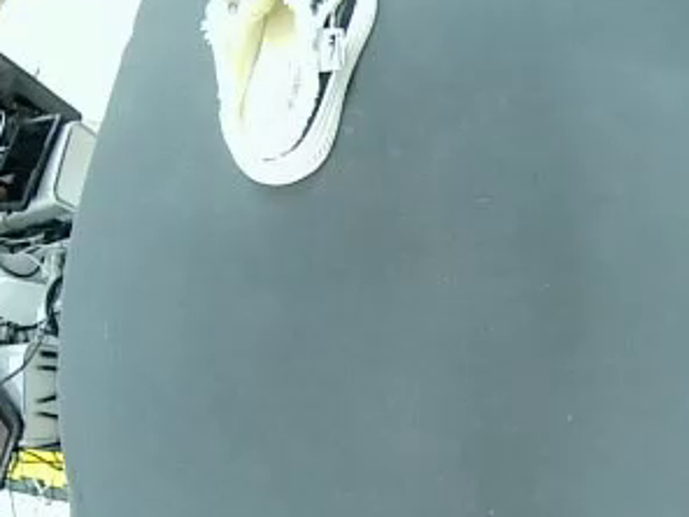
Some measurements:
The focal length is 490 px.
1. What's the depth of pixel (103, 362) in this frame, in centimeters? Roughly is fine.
The camera is 37 centimeters from pixel (103, 362).
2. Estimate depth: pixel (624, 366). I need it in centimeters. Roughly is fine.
Pixel (624, 366) sits about 29 centimeters away.
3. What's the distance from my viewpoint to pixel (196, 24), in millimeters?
Estimated at 457 millimeters.
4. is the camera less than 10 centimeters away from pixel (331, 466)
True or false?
false
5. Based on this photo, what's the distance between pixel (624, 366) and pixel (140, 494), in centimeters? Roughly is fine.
It comes to 37 centimeters.
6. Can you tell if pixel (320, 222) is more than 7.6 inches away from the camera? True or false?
true
